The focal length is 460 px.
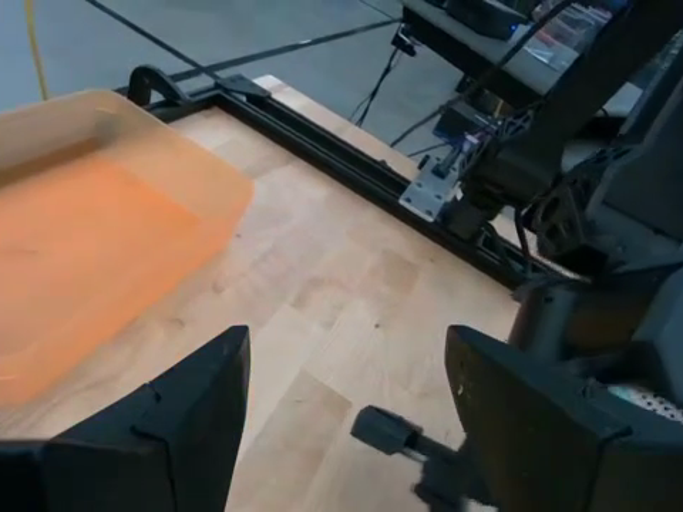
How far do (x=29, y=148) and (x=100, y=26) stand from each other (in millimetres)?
2578

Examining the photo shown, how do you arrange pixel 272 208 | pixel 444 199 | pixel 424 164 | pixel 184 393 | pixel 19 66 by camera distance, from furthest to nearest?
pixel 19 66, pixel 424 164, pixel 444 199, pixel 272 208, pixel 184 393

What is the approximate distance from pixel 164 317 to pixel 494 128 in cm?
41.3

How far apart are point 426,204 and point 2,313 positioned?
46.6cm

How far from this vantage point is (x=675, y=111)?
0.857ft

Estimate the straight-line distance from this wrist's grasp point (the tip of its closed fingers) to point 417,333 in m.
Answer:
0.353

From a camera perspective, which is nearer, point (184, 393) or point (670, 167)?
point (184, 393)

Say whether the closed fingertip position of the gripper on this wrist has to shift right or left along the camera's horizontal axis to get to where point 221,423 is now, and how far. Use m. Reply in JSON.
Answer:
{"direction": "left", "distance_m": 0.022}

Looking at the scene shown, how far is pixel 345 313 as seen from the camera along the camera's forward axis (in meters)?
0.429

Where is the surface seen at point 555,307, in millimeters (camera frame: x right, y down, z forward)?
(110, 27, 247)

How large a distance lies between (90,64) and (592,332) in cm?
248.2

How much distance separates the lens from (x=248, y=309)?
38.5 centimetres

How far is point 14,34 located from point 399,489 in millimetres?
2600

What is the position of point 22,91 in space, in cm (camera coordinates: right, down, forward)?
(-128.9, -66.5, 175.2)

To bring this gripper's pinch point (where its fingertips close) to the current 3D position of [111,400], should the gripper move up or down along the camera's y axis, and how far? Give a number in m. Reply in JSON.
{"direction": "down", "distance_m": 0.073}

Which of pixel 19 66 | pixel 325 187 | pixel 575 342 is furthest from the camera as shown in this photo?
pixel 19 66

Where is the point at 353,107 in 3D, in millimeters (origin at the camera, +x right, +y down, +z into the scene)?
(71, -945, 2957)

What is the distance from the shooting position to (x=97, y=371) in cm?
29.3

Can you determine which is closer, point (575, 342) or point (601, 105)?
point (575, 342)

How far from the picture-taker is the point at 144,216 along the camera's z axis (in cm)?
41.2

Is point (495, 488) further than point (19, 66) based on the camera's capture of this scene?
No

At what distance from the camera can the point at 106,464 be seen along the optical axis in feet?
0.142

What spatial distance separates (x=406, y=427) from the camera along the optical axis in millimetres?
273

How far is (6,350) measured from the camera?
10.91 inches

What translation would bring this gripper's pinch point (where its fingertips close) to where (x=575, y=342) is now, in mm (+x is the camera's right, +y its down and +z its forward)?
(109, 20, 116)

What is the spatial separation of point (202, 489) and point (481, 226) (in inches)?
21.11

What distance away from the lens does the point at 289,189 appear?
0.539 m
